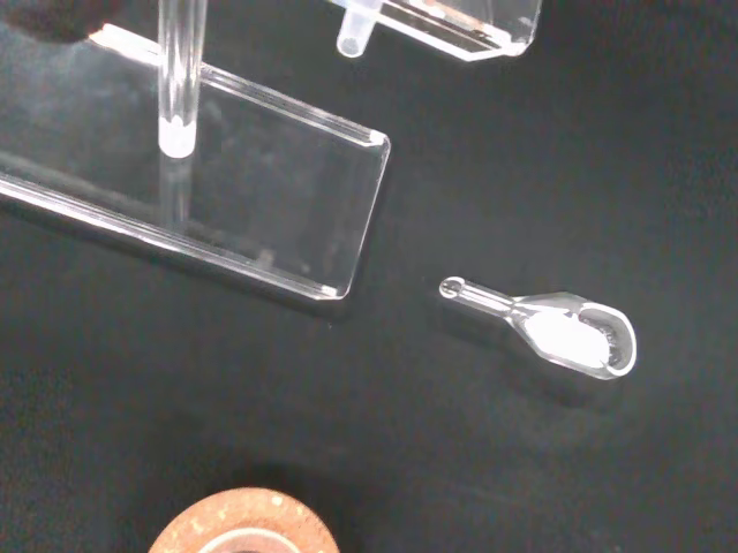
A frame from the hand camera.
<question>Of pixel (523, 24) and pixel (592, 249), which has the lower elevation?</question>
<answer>Pixel (592, 249).</answer>
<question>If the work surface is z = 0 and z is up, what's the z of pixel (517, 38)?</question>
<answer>Roughly 18.3 centimeters.</answer>
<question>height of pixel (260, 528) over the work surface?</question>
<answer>Roughly 2.8 centimeters.</answer>
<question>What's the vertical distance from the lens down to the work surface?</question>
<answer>Roughly 31.8 centimeters.</answer>
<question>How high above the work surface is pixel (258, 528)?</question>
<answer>Roughly 2.8 centimeters.</answer>
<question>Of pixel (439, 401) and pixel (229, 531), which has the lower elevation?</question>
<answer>Pixel (439, 401).</answer>
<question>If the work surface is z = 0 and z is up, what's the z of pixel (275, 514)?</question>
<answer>Roughly 2.8 centimeters.</answer>
